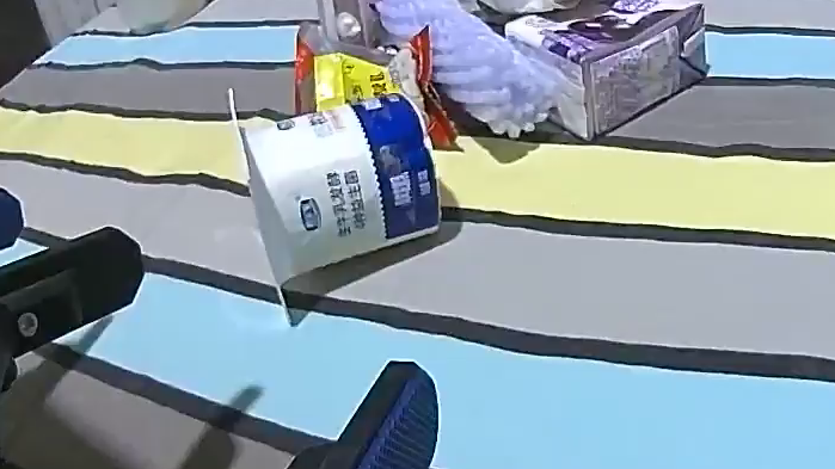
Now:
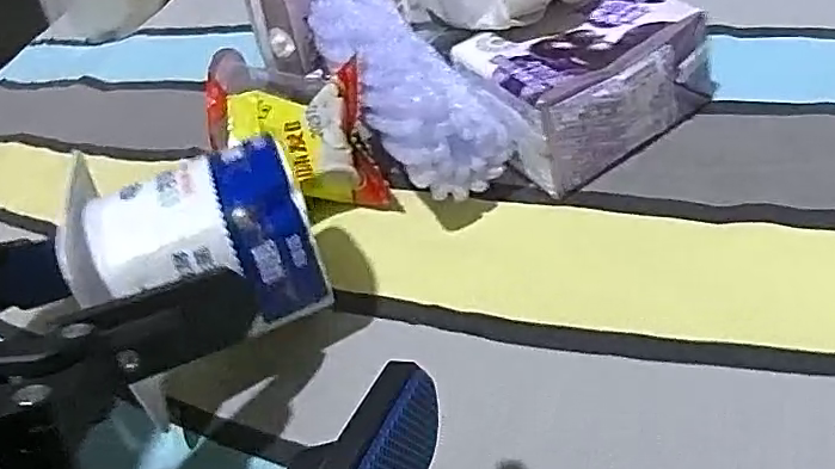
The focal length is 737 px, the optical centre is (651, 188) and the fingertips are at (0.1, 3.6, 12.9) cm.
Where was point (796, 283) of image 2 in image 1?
[775, 201]
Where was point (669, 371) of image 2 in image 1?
[680, 253]
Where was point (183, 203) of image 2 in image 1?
[335, 136]
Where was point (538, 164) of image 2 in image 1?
[574, 112]
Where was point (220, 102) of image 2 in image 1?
[307, 61]
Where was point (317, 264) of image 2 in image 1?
[435, 193]
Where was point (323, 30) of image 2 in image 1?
[390, 12]
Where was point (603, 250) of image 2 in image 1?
[624, 178]
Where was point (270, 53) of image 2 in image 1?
[336, 33]
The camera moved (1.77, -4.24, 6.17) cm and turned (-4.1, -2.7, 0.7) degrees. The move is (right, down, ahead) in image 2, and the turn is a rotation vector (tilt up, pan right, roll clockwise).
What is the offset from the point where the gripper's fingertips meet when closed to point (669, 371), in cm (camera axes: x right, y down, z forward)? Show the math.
Same point in image 1: (680, 253)
Lens distortion: small
With the camera's turn undone = (680, 253) rotated by (4.1, 2.7, -0.7) degrees = (715, 200)
Disparity in y = 200 - 371 = -171 px
Pixels from centre = 200 - 188 = 12 px
Depth = (focal length * move down - pixels from centre * move ahead) / disparity = (737 * (-4.24) - 12 * 6.17) / (-171) = (-3124.88 - 74.04) / (-171) = -3198.92 / (-171) = 18.7 cm
Right of the camera ≈ 0.5 cm
Down from the camera ≈ 4.8 cm
From the fingertips = (right, down, depth) - fingertips = (0.5, 4.8, 18.7) - (0.1, 3.6, 12.9) = (0.4, 1.2, 5.8) cm
Would closing now pinch that exact spot? no
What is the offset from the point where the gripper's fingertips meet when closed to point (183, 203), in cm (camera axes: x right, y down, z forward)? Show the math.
Same point in image 1: (335, 136)
Lens distortion: too large to triangulate
Depth ≈ 15.3 cm
Right of the camera ≈ -11.4 cm
Down from the camera ≈ 0.4 cm
From the fingertips = (right, down, depth) - fingertips = (-11.4, 0.4, 15.3) - (0.1, 3.6, 12.9) = (-11.5, -3.2, 2.4) cm
Would closing now pinch that exact spot? no
